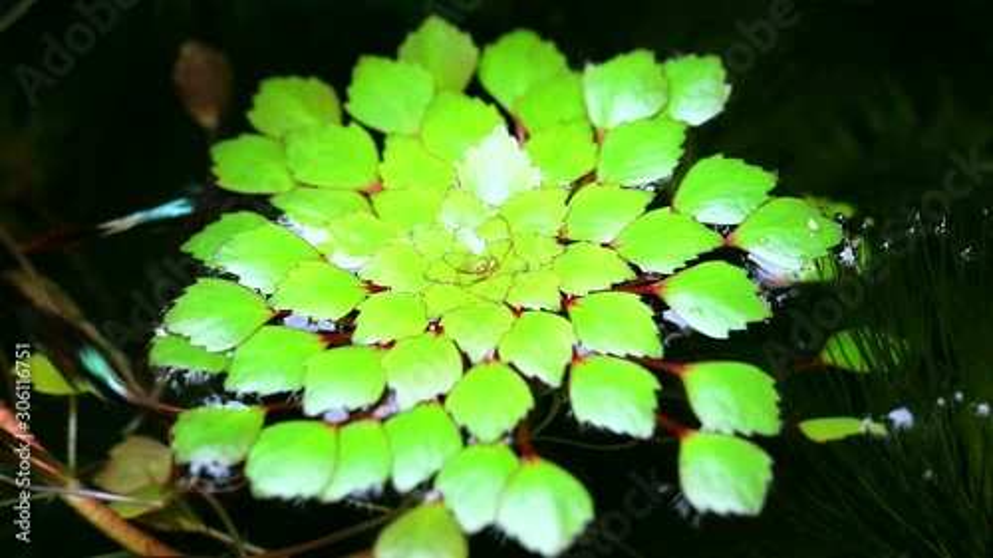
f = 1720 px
- The pale green leaf located at (787, 233): how long?
- 1.8cm
- Is the width of the leaf rosette located at (473, 280) above 20cm? Write 1 for yes and 0 for no.
- 0
- How long is the green leaf located at (217, 314) physically?
- 1.7cm
- Estimate, in the real 3D scene, the distance from the leaf rosette located at (473, 280) to the pale green leaf located at (787, 233).
- 5.2cm
